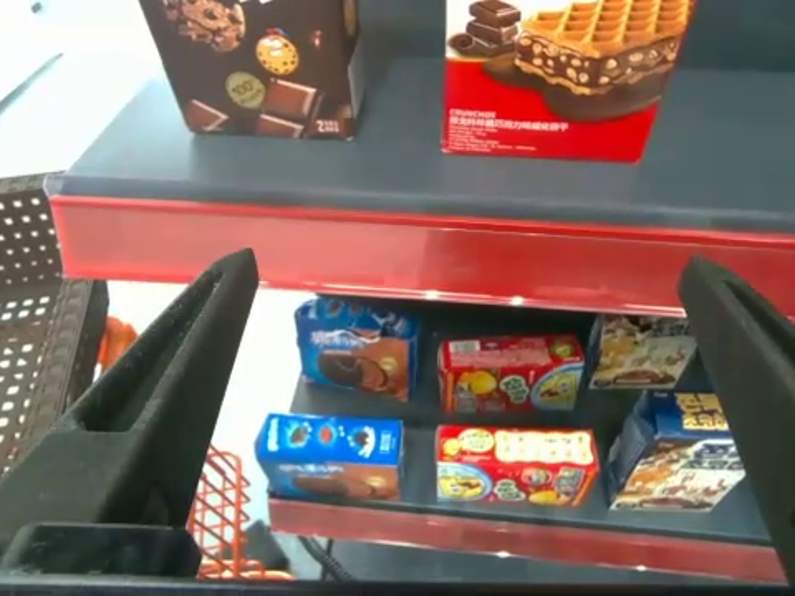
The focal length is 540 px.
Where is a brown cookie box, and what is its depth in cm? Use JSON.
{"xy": [252, 67], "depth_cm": 24.5}
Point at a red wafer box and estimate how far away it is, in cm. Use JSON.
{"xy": [567, 75], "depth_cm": 22.3}
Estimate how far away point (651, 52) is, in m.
0.213
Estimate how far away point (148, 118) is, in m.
0.281
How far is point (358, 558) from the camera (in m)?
0.583
